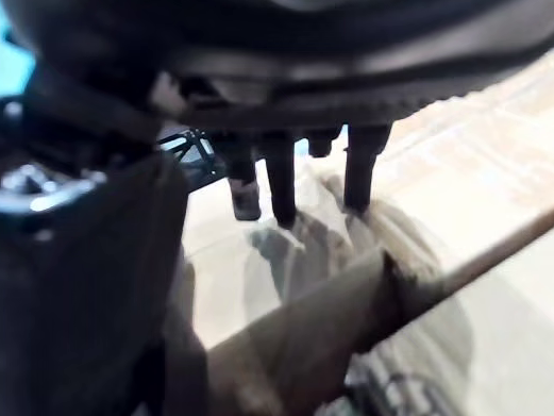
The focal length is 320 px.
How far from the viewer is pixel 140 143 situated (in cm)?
5.4

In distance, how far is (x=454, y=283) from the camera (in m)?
0.10

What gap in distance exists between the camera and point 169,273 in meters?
0.06

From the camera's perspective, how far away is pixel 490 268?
107mm

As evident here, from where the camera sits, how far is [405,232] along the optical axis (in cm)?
12.1

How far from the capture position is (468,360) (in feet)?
0.28

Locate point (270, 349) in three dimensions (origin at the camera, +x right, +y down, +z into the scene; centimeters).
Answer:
(-0.2, 4.8, 11.1)

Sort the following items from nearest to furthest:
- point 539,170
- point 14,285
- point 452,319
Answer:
point 14,285, point 452,319, point 539,170

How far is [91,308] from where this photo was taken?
5.2cm

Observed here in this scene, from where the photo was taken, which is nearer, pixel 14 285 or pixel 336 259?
pixel 14 285

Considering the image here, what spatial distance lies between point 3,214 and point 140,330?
3.4cm

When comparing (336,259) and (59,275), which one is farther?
(336,259)

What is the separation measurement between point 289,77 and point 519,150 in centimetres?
13.5

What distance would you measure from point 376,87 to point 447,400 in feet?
0.25

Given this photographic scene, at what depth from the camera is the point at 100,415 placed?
0.06m

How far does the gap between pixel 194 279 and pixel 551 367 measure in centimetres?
10.8

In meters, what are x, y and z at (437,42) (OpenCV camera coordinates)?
(0.023, -0.024, 0.047)

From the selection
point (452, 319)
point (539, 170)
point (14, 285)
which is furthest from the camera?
point (539, 170)

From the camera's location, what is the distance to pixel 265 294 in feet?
0.37

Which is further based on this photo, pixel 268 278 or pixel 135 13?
pixel 268 278

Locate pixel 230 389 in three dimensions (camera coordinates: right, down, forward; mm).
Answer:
(-16, 62, 112)

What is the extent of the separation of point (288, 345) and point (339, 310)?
2.2 centimetres

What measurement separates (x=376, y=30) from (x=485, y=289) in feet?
0.29
